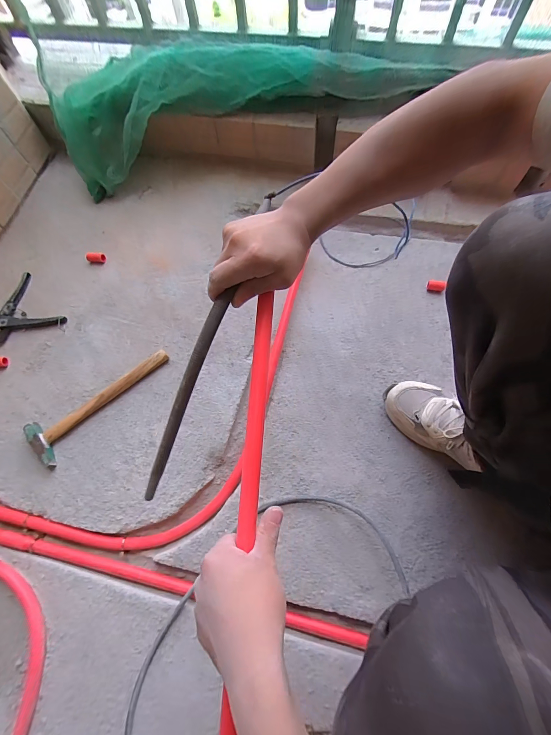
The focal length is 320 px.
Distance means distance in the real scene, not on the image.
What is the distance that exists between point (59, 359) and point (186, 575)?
0.513 metres

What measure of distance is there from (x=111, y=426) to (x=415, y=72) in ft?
3.171

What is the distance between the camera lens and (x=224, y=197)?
32.24 inches

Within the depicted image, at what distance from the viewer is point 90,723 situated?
478 mm

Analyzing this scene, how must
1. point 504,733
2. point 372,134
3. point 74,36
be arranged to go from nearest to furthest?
point 504,733 < point 372,134 < point 74,36

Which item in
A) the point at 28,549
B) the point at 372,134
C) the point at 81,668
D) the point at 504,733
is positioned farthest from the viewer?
the point at 28,549

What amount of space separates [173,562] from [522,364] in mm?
589

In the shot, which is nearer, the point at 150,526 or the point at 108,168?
the point at 150,526

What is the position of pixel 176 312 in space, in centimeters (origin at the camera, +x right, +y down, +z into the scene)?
(-22.6, -12.4, 72.0)

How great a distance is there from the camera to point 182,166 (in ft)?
2.796

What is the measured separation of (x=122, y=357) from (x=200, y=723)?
25.00 inches

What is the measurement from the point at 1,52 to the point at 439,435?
138.1 cm

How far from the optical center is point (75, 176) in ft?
2.895

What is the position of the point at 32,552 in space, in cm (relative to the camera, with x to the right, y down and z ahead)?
(-43.7, 33.2, 56.8)

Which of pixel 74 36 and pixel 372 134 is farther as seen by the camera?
pixel 74 36

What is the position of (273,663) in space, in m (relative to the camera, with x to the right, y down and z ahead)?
(-0.002, 0.220, 0.235)

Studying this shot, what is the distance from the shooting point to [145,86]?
2.318 feet

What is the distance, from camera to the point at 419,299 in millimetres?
711

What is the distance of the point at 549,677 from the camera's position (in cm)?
14.4

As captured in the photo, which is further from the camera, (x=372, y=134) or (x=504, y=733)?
(x=372, y=134)

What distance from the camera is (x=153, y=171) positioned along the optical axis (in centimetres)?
85.6

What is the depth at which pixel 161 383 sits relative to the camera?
663 mm

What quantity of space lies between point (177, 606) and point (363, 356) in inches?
22.27
